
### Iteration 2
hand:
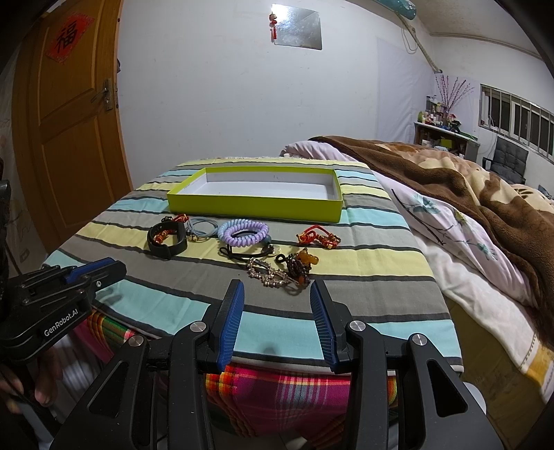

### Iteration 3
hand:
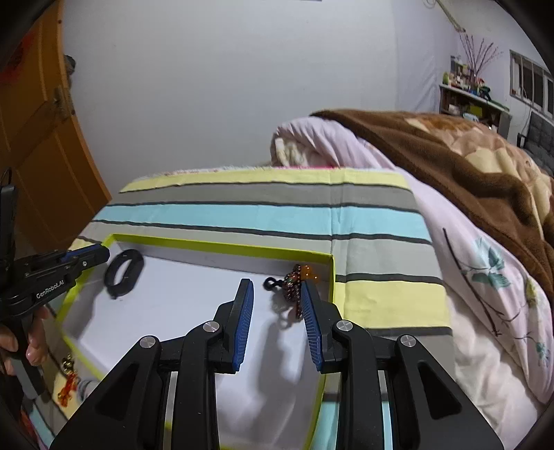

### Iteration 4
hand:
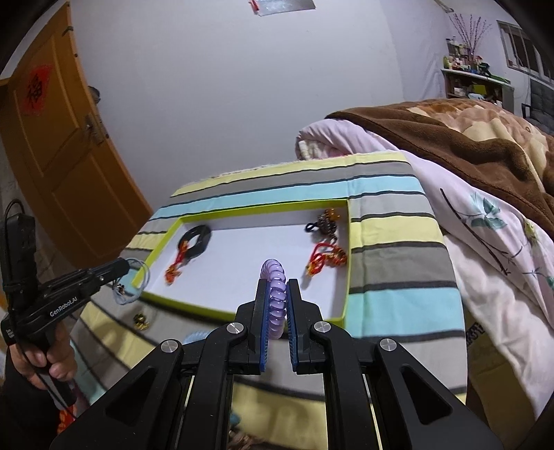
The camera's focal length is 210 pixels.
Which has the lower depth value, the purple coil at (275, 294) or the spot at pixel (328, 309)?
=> purple coil at (275, 294)
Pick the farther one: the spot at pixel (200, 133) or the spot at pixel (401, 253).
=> spot at pixel (200, 133)
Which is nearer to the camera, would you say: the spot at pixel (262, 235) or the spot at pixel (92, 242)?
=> spot at pixel (262, 235)
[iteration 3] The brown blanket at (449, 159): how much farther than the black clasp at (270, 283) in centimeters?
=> 17.2
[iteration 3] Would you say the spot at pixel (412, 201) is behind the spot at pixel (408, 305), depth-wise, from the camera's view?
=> yep
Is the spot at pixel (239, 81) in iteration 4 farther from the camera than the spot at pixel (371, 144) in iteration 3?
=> yep
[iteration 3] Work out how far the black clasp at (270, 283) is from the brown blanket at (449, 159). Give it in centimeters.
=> 50.2
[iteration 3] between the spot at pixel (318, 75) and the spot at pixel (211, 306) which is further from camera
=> spot at pixel (318, 75)
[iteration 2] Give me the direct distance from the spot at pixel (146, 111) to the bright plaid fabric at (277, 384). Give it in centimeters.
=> 155.5
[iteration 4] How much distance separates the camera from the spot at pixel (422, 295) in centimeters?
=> 15.6
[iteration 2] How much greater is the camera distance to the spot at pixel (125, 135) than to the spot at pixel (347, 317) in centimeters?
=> 99.3
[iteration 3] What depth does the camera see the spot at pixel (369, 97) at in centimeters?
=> 119.7
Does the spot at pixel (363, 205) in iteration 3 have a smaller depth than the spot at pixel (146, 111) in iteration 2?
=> yep
